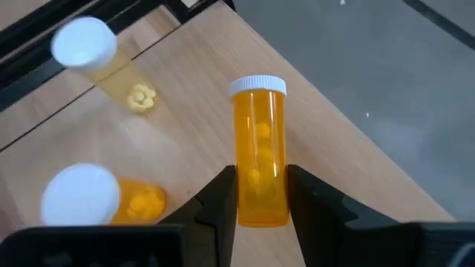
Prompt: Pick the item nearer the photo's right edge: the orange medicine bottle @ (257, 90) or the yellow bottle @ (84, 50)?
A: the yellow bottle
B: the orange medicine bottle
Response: B

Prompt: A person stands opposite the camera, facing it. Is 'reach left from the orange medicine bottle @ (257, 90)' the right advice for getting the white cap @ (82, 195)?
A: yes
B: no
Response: B

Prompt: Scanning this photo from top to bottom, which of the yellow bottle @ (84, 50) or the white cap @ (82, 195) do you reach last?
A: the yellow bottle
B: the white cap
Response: B

